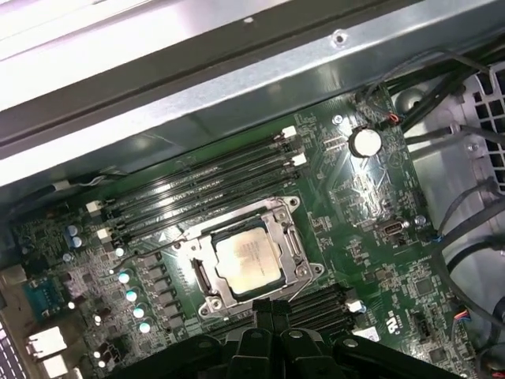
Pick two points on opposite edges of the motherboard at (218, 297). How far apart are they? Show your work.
Actual span ≈ 29.4 cm
Edges: (82, 341), (432, 228)
Span in the image = √((432 − 82)² + (341 − 228)²) = 368 px
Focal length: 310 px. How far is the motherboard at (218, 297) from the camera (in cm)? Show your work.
Distance from the camera = focal length × actual span / span in the image = 310 × 29.4 / 368 = 24.8 cm
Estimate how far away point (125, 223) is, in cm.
23.8
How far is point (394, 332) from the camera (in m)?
0.252
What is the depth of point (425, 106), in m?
0.247
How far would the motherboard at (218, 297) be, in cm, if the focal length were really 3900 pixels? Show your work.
Distance from the camera = focal length × actual span / span in the image = 3900 × 29.4 / 368 = 311.6 cm
